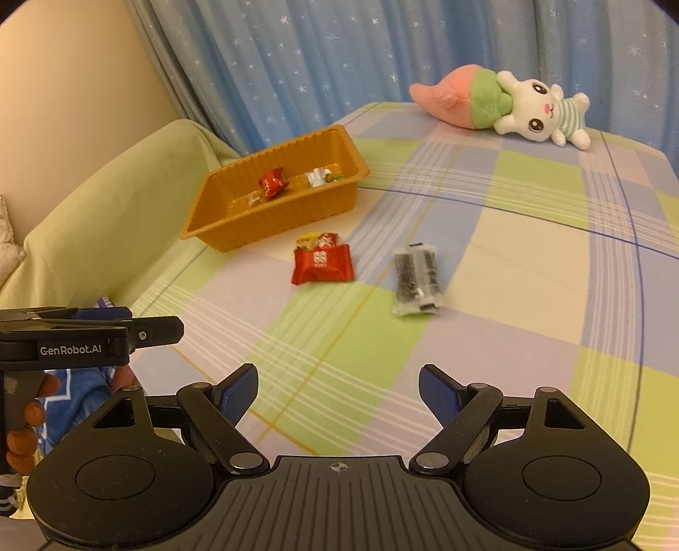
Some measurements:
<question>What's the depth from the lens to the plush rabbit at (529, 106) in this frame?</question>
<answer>Depth: 0.406 m.</answer>
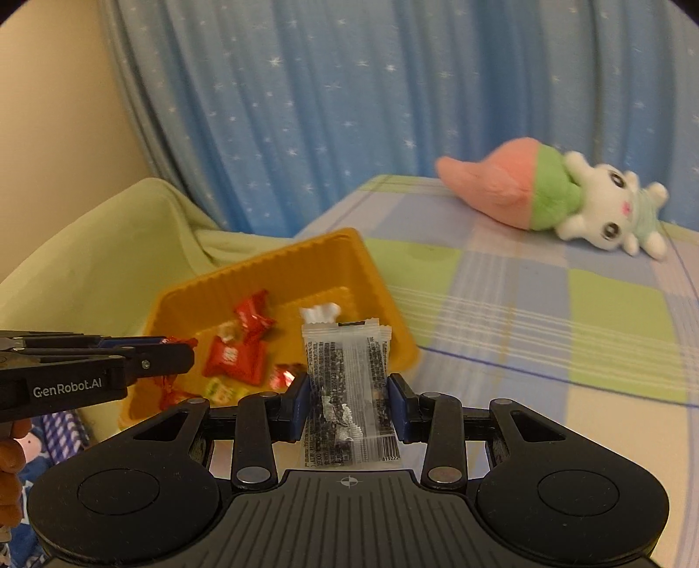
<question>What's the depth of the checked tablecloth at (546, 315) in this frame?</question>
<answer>Depth: 0.307 m.</answer>
